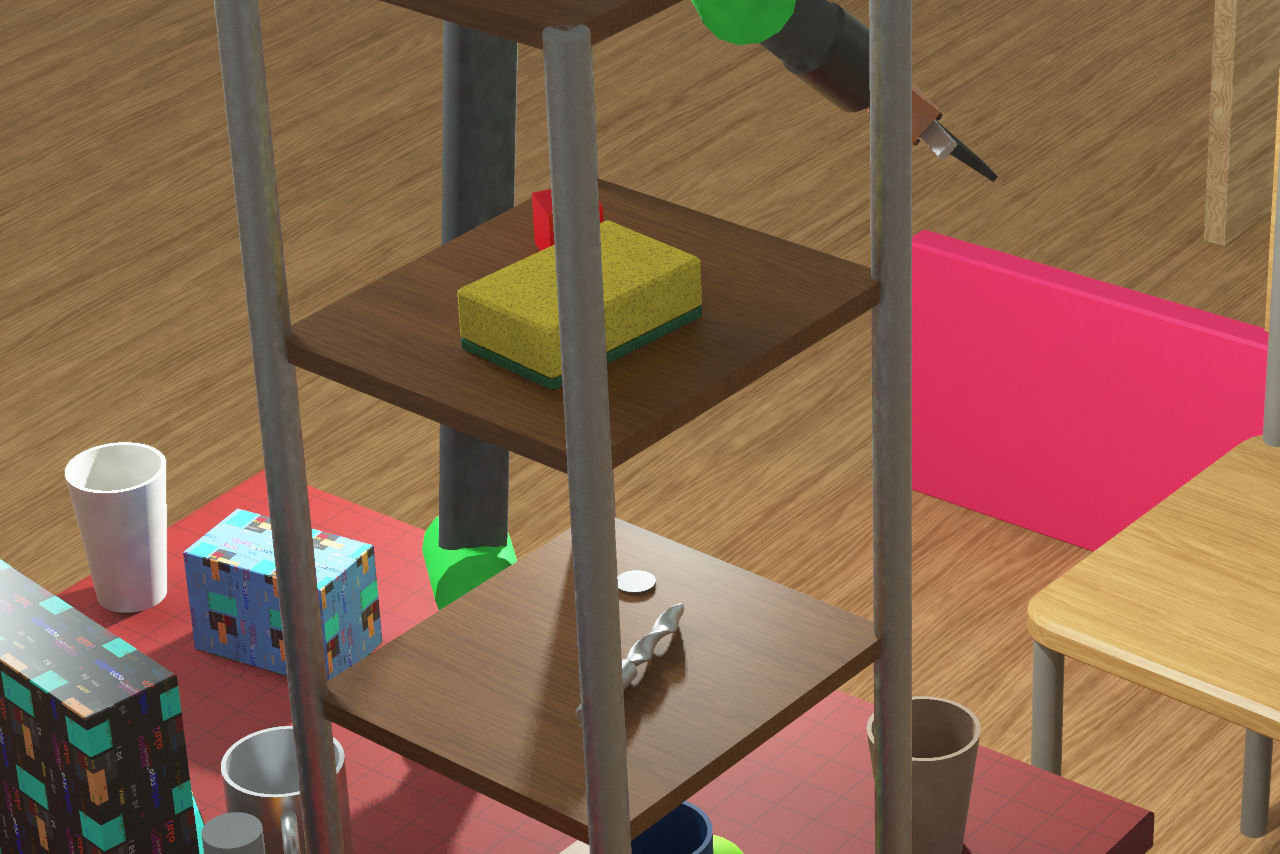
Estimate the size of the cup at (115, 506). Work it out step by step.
Physical span: about 12.1 cm
Edge pixels: (115, 443), (117, 611)
Span in the image = sqrt((117 - 115)^2 + (611 - 443)^2) = 168 px
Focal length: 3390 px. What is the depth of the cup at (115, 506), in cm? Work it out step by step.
Distance from the camera = focal length * physical span / span in the image = 3390 * 12.1 / 168 = 244.2 cm
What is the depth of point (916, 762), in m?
2.083
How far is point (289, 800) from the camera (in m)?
2.086
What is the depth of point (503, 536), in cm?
222.5
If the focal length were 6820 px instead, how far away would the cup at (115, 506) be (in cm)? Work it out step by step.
Distance from the camera = focal length * physical span / span in the image = 6820 * 12.1 / 168 = 491.2 cm
